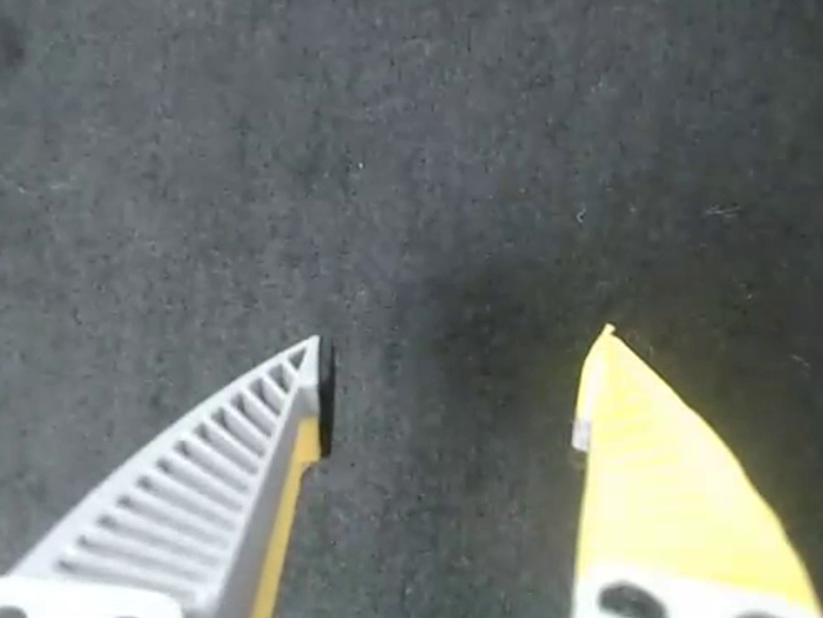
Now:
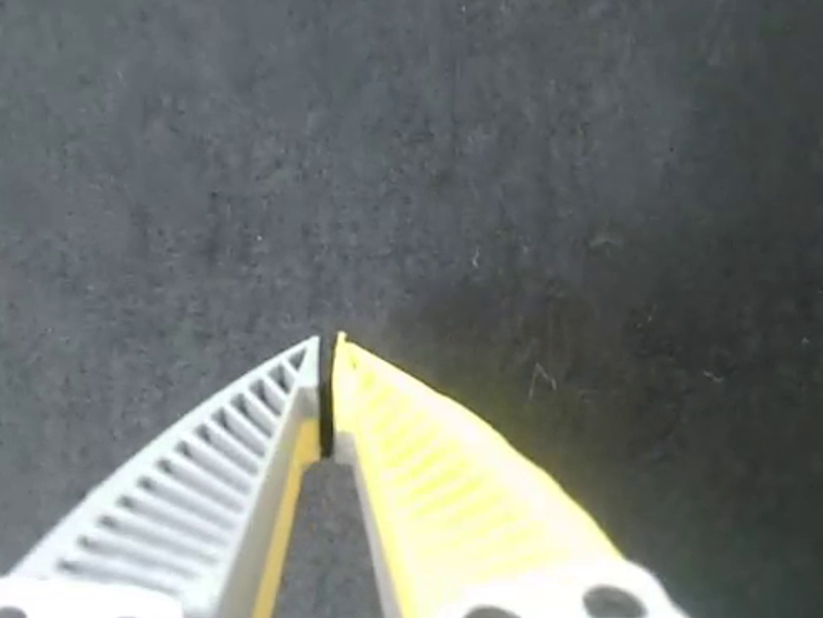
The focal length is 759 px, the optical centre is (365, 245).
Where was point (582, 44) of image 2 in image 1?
[724, 5]
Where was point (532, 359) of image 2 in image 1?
[625, 322]
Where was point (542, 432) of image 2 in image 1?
hidden
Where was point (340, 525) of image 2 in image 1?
[411, 460]
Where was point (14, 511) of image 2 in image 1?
[85, 408]
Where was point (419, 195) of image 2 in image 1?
[531, 142]
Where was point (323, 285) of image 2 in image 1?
[421, 222]
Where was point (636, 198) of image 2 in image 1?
[755, 173]
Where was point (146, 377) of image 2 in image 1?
[230, 292]
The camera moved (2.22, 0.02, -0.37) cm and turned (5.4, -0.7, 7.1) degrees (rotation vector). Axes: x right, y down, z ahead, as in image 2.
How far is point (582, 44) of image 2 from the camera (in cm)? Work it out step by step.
Same point in image 1: (724, 5)
Lens distortion: small
With the camera's turn undone = (724, 5) rotated by (-5.4, 0.7, -7.1) degrees = (698, 39)
Shift in x = 698 - 582 = 116 px
Pixels from centre = 698 - 365 = 333 px
Depth = (focal length * move right - pixels from centre * move ahead) / shift = (759 * 2.22 - 333 * (-0.37)) / 116 = (1684.98 - (-123.21)) / 116 = 1808.19 / 116 = 15.6 cm
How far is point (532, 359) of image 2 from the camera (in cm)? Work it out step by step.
Same point in image 1: (625, 322)
Lens distortion: small
With the camera's turn undone = (625, 322) rotated by (-5.4, 0.7, -7.1) degrees = (651, 361)
Shift in x = 651 - 532 = 119 px
Pixels from centre = 651 - 365 = 286 px
Depth = (focal length * move right - pixels from centre * move ahead) / shift = (759 * 2.22 - 286 * (-0.37)) / 119 = (1684.98 - (-105.82)) / 119 = 1790.8 / 119 = 15.0 cm
